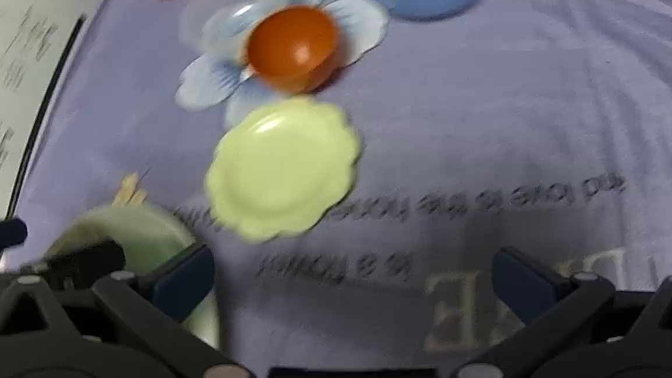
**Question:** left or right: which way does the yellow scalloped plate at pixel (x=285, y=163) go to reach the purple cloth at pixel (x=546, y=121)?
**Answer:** Right.

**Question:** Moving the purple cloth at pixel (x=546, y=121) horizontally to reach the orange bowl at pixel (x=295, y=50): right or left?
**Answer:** Left.

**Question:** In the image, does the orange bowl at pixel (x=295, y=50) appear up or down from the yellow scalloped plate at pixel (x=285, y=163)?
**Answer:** Up.

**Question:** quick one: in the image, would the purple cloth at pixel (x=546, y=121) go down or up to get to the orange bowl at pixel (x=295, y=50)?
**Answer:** Up.

